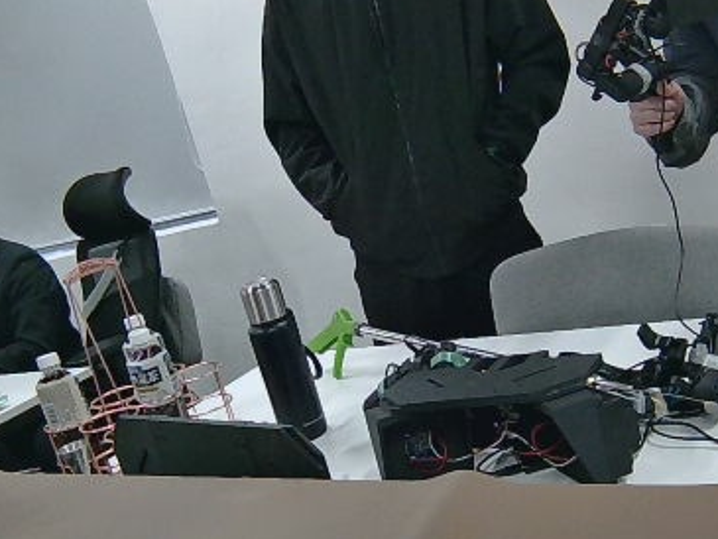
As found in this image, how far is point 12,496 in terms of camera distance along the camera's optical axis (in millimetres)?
1134

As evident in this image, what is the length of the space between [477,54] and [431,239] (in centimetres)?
35.1

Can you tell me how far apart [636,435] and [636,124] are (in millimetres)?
668

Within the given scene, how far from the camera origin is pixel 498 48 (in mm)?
1744

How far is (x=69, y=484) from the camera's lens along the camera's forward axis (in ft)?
3.66

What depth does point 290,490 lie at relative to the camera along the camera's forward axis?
90.6 centimetres

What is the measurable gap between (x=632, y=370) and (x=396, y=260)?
2.454ft

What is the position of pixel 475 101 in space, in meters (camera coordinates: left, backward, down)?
(-0.217, -1.715, -0.312)

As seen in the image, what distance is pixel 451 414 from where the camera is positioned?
40.04 inches

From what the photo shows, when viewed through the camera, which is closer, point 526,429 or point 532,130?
point 526,429

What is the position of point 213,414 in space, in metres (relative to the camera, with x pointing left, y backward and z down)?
(0.242, -1.513, 0.241)

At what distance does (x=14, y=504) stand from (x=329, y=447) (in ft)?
1.36

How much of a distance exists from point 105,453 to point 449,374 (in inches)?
20.98

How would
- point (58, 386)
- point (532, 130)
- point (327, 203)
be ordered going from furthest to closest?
point (327, 203) → point (532, 130) → point (58, 386)

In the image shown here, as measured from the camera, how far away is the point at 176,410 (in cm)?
135.3

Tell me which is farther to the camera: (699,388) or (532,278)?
(532,278)

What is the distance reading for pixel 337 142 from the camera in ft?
5.95

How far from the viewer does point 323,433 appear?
1340 mm

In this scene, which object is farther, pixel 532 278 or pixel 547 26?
pixel 547 26

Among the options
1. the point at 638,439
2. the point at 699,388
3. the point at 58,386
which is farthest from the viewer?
the point at 58,386

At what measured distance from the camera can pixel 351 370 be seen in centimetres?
161.2

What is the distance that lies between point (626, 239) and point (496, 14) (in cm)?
52.2

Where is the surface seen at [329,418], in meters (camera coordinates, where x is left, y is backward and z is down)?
(0.046, -1.400, 0.231)
